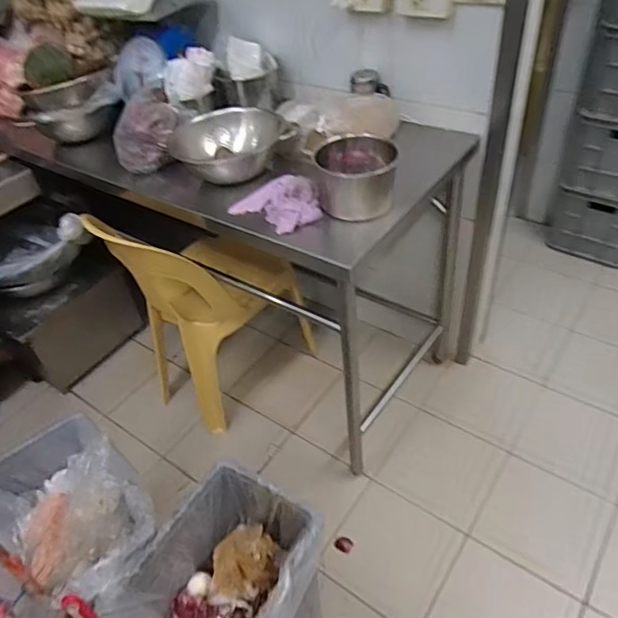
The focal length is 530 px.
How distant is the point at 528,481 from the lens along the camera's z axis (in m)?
1.55

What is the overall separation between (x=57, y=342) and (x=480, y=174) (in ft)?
4.91

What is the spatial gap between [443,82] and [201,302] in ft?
2.93

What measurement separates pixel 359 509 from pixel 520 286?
1146 mm

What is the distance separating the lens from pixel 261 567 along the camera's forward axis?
1.04m

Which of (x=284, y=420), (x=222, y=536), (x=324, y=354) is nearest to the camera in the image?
(x=222, y=536)

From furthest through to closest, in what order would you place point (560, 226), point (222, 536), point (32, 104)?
point (560, 226) → point (32, 104) → point (222, 536)

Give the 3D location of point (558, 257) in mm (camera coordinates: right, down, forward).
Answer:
(1068, -218, 2244)

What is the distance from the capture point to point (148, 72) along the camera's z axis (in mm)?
1514

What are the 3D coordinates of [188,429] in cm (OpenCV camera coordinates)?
(-40.4, 40.4, 177.0)

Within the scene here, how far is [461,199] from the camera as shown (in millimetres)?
1407

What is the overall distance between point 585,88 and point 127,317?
1855 mm

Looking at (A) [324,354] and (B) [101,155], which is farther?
(A) [324,354]

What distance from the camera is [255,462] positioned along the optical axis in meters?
1.66

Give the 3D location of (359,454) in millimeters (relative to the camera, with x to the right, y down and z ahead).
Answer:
(148, 429, 1549)

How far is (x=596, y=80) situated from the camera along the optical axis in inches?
69.46

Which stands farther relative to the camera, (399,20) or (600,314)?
(600,314)

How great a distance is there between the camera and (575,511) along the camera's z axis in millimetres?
1472

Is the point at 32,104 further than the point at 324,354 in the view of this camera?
No

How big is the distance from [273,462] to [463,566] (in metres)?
0.61

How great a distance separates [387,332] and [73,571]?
124.1 cm

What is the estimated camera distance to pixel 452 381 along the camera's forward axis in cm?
182.5

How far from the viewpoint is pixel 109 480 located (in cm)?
101.7
